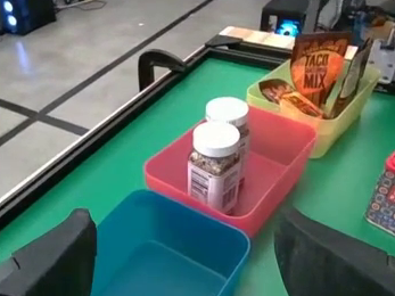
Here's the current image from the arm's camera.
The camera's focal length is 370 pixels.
Looking at pixel 62,29 and the orange-brown packets near 324,64, the camera sits closer to the orange-brown packets near 324,64.
From the orange-brown packets near 324,64 to pixel 208,54 it is 0.334 meters.
Of pixel 187,222 and pixel 293,273, the shallower in depth is pixel 293,273.
Seen from the camera, of pixel 24,57 and pixel 208,54 the further one is pixel 24,57.
Taking pixel 302,255 as the reference, pixel 61,49 is farther away by 3.238 meters.
From pixel 302,255 to pixel 62,29 it is 4.164 meters.
